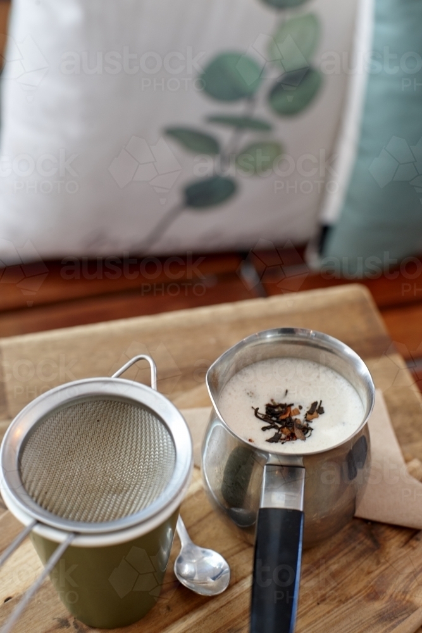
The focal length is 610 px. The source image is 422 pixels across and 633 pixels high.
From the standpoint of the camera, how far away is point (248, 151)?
89 cm

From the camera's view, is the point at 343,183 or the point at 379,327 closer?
the point at 379,327

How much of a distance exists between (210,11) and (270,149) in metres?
0.21

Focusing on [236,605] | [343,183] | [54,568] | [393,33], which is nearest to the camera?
[54,568]

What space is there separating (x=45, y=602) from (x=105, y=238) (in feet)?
1.99

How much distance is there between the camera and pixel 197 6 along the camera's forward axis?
0.76 metres

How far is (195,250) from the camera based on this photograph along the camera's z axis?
102 cm

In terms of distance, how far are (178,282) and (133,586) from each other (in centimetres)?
68

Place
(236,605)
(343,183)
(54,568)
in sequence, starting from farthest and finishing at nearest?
1. (343,183)
2. (236,605)
3. (54,568)

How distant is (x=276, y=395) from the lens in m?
0.46

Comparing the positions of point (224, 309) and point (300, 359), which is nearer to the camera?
point (300, 359)

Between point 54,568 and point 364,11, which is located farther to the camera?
point 364,11

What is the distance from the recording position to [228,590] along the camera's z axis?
446 mm

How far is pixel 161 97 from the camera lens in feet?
2.66

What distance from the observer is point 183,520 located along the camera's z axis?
19.1 inches

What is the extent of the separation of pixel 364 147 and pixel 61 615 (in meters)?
0.73

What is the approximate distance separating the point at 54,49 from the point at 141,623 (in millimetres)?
660

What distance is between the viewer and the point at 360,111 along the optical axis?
867mm

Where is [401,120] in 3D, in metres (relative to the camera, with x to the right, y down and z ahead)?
(0.27, -0.27, 0.84)

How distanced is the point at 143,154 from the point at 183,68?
5.1 inches

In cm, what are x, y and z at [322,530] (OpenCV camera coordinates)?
(8, 15, 43)

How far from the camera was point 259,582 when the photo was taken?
0.33 metres

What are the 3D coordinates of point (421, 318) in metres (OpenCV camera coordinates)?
(0.35, 0.00, 1.01)
